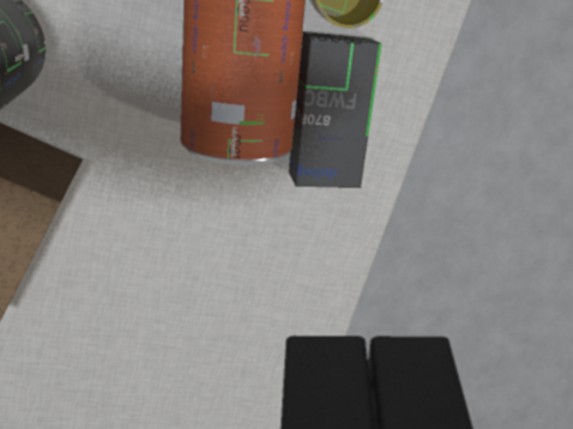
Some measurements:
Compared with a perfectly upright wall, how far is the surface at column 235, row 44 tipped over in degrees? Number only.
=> 78
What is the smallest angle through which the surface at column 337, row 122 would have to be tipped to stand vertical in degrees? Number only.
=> 90
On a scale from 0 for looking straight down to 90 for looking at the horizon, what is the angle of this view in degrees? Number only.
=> 26
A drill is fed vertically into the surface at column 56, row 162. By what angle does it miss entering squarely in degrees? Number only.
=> 90
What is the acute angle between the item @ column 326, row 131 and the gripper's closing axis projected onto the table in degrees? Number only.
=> 85
